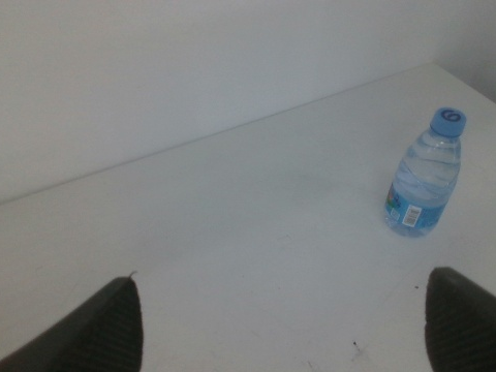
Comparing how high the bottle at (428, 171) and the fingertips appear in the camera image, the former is higher.
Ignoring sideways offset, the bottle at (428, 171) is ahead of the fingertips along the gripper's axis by 35.7 cm.
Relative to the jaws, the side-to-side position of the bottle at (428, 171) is 16.2 cm to the right.
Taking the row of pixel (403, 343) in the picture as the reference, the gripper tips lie above it.
